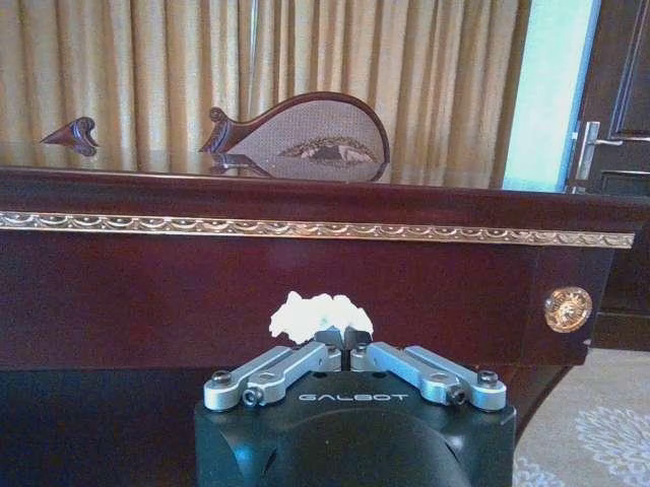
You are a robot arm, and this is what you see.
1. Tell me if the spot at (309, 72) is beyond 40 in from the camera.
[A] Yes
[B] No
[A]
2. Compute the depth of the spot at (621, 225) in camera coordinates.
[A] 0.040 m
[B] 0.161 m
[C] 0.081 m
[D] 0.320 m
[D]
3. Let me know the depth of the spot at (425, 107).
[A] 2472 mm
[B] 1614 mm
[A]
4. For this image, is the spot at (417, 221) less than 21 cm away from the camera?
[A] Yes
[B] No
[B]
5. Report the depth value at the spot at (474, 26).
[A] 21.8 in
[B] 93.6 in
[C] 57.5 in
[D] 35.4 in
[B]
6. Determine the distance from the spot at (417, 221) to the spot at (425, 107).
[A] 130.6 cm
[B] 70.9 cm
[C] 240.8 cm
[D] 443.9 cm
[C]
